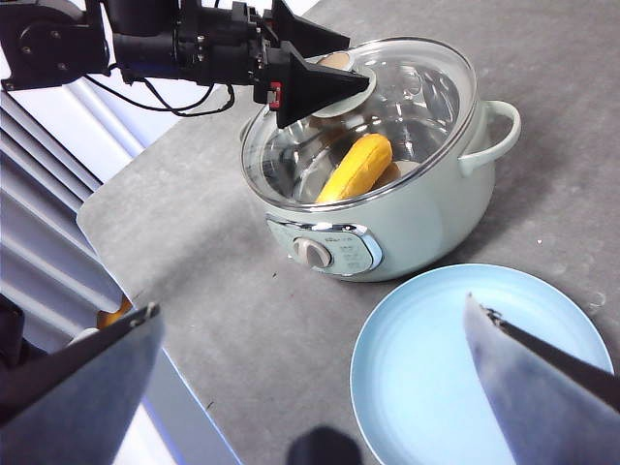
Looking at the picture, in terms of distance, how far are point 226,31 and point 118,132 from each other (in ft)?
4.076

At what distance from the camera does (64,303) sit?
157.8 cm

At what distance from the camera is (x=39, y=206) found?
1.396 meters

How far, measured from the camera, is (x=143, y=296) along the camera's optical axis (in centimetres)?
59.2

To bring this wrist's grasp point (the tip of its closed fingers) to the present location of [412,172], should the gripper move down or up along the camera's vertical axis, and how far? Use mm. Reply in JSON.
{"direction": "up", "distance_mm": 73}

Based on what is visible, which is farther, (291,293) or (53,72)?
(291,293)

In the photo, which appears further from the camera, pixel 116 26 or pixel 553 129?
pixel 553 129

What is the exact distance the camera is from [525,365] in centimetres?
10.2

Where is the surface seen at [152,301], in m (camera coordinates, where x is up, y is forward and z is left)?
(-0.094, 0.579, 0.218)

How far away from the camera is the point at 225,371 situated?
467 mm

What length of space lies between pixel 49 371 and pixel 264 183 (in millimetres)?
361

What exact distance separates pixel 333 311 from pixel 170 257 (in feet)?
0.926

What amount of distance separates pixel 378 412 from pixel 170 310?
30.5cm

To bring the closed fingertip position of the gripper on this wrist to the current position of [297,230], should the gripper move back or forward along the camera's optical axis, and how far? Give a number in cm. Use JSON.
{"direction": "forward", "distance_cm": 26.3}

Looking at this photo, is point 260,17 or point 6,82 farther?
point 260,17

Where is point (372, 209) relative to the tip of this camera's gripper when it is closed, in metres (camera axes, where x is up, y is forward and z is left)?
(0.044, 0.228, -0.045)

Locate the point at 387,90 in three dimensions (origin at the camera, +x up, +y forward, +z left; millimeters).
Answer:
(159, 494, -78)

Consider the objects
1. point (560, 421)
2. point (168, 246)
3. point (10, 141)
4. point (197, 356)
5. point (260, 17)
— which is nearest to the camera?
point (560, 421)

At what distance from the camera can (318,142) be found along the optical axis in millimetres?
521

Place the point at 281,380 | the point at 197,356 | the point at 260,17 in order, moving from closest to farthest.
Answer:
1. the point at 260,17
2. the point at 281,380
3. the point at 197,356

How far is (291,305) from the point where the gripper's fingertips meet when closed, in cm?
36.0

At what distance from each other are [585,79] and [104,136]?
4.420 ft

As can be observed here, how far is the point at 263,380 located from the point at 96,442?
14.30 inches

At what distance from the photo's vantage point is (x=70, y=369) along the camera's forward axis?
0.088 metres

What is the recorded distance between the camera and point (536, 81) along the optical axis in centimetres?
55.2

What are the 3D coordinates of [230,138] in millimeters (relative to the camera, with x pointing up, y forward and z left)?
(162, 761, 153)

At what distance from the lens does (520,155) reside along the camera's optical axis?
0.491 meters
